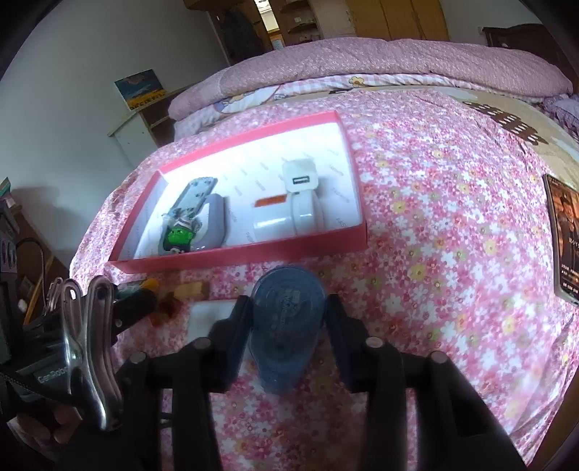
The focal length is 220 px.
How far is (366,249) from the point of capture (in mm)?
156

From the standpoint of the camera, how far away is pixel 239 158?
0.279 m

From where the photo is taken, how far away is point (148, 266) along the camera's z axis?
0.639ft

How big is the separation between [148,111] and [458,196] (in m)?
1.643

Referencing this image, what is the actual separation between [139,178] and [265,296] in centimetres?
54.8

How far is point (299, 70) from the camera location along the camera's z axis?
1.890ft

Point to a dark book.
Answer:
[564,236]

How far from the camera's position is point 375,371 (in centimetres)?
6.3

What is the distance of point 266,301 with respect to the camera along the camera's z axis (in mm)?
117

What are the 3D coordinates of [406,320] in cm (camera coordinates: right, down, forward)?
(7.2, 4.8, 12.0)

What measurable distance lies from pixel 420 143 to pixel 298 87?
61.1cm

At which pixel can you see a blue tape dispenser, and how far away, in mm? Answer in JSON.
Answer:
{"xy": [285, 322], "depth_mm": 110}

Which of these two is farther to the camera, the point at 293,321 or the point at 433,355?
the point at 293,321

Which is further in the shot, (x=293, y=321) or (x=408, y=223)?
(x=408, y=223)

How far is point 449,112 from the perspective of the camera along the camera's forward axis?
27.2 cm

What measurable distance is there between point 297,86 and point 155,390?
826mm

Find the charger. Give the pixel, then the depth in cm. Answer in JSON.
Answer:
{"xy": [300, 176], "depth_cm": 16.1}

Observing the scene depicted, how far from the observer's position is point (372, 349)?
7.1 centimetres

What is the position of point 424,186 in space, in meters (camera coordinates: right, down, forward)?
(0.121, -0.051, 0.170)

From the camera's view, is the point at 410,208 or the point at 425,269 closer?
the point at 425,269

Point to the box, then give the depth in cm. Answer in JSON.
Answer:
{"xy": [253, 253], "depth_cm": 16.0}
